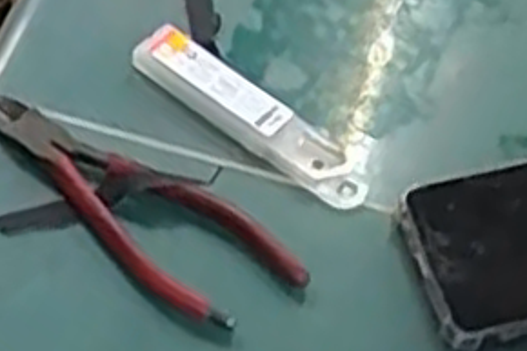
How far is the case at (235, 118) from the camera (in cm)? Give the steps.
Endpoints: (141, 41), (365, 200)
Actual size ≈ 12.5 cm
Size in the image = √((365 − 141)² + (200 − 41)²) = 275 px
Focal length ≈ 1170 px
Depth = focal length × actual size / size in the image = 1170 × 12.5 / 275 = 53.2 cm
